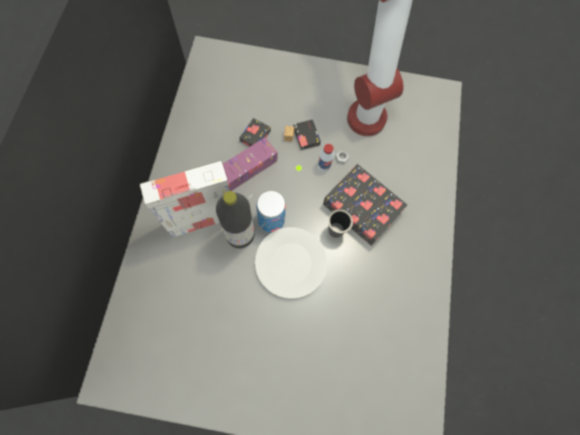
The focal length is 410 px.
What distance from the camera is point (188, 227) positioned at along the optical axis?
4.003ft

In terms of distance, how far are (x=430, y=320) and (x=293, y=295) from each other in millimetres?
405

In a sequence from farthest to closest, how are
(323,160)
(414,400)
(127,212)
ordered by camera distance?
(127,212) → (323,160) → (414,400)

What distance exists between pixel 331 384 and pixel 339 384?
0.074 ft

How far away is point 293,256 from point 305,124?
446mm

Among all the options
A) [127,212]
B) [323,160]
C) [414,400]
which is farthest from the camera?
[127,212]

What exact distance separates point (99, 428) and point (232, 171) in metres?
1.425

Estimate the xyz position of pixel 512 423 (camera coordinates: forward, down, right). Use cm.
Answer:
(193.5, 96.6, 104.2)

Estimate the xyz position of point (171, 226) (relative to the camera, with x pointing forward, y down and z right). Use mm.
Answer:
(1172, 24, -335)

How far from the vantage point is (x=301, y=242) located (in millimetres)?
1258

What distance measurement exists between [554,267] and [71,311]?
2.263 meters

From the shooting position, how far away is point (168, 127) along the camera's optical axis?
54.30 inches

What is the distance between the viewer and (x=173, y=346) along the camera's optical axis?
45.42 inches

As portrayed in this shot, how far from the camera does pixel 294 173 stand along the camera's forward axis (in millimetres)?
1340

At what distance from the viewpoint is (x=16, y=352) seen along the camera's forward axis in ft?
3.038

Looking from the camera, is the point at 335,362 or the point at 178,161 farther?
the point at 178,161

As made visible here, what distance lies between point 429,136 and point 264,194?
63.3 centimetres

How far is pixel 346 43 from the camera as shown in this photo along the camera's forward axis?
2626mm

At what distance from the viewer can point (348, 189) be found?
126.0 cm

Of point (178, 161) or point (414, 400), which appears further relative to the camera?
point (178, 161)

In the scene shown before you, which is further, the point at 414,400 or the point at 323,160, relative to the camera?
the point at 323,160

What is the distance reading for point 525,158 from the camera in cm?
240.0

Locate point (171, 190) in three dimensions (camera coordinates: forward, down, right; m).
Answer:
(1.001, -0.065, -0.286)
